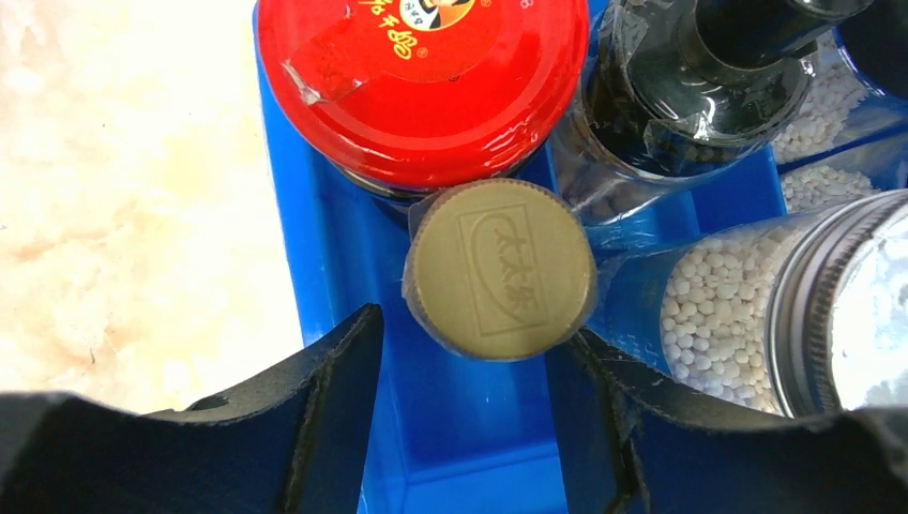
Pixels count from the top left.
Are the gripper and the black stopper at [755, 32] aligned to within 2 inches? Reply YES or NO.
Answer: NO
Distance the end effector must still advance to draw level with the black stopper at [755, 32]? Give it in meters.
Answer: 0.017 meters
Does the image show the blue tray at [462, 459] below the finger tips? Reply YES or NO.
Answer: YES
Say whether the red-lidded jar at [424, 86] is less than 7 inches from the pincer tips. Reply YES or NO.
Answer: YES
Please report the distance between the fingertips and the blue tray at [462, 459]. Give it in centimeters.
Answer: 10.5 centimeters
